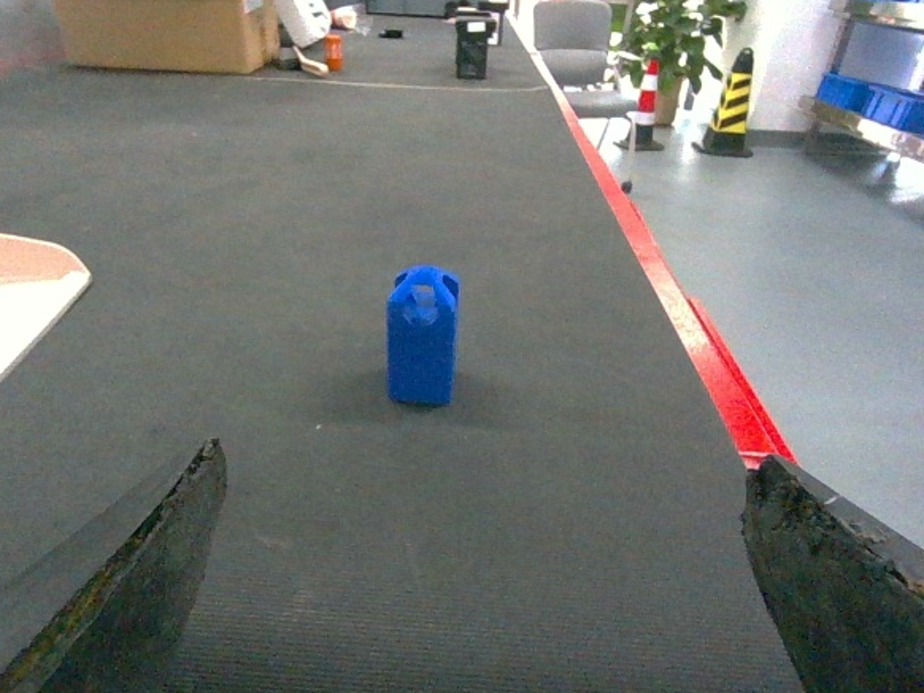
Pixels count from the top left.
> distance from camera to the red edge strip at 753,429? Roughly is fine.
442mm
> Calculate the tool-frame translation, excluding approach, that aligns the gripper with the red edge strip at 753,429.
Right 212mm / down 216mm
